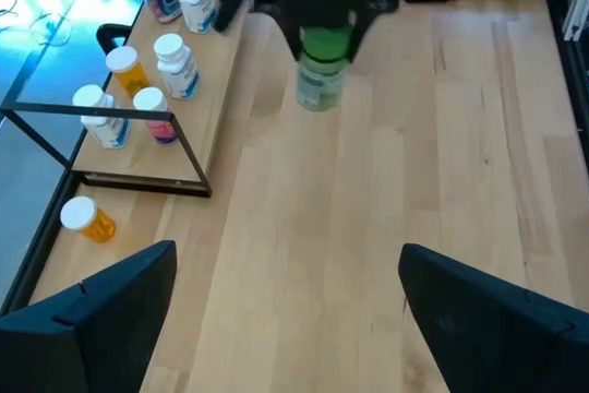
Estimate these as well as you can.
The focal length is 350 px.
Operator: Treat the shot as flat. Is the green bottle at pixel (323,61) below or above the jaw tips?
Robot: Above
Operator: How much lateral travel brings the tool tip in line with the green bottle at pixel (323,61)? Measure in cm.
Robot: Right 5.1 cm
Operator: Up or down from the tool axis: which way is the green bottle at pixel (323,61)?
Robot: Up
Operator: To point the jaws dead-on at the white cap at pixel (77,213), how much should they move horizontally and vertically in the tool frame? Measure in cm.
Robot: Left 23.8 cm, then down 11.3 cm
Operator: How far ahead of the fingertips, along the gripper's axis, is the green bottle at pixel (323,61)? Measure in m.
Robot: 0.256 m
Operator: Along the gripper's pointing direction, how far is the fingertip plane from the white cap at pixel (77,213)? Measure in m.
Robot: 0.315 m
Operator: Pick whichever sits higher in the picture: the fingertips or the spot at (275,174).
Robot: The spot at (275,174)
